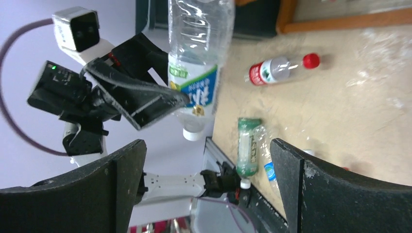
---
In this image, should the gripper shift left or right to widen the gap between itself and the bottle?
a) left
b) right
a)
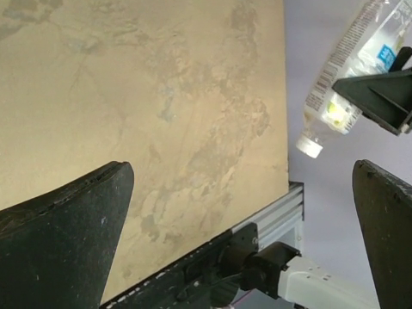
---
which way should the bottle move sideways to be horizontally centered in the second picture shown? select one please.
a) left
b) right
a)
